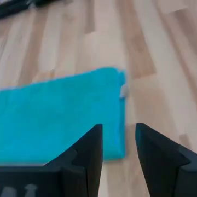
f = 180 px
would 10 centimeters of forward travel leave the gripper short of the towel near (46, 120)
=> yep
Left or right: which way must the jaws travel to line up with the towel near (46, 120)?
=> left
